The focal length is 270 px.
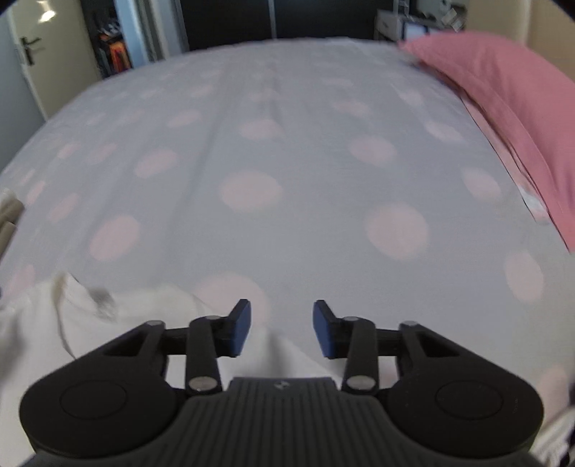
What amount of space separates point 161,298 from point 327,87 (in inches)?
20.06

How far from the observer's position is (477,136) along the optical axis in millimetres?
382

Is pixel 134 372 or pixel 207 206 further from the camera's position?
pixel 207 206

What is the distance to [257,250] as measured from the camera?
257 millimetres

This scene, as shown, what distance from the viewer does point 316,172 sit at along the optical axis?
32.3cm

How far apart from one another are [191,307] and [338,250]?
14.4 cm

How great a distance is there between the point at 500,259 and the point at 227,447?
31.5 cm

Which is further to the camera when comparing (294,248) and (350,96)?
(350,96)

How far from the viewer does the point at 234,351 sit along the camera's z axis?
9.7cm

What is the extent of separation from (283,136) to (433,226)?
0.800ft

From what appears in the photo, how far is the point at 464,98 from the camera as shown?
475 millimetres

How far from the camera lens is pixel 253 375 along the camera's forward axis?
185 millimetres

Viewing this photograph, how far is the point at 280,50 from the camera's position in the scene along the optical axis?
750mm

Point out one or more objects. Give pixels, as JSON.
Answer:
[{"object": "pink pillow", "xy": [502, 107]}]

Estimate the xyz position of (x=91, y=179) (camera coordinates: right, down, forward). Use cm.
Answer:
(-33.0, -11.4, 36.6)

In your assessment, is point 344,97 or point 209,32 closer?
point 344,97

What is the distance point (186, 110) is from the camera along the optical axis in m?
0.477

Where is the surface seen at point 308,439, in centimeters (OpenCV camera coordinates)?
(0.4, 3.5, 4.0)
